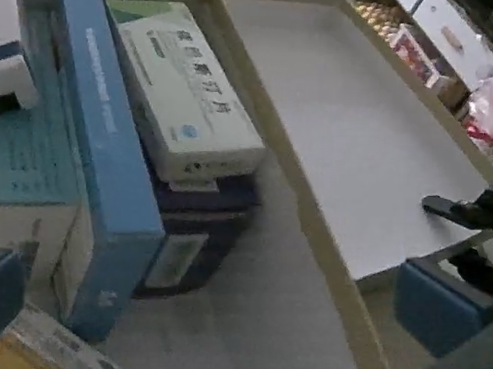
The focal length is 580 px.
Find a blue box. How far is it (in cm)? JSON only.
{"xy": [117, 239], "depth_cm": 19.2}
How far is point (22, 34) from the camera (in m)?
0.238
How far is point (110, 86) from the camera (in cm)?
24.0
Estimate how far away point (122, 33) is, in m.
0.273
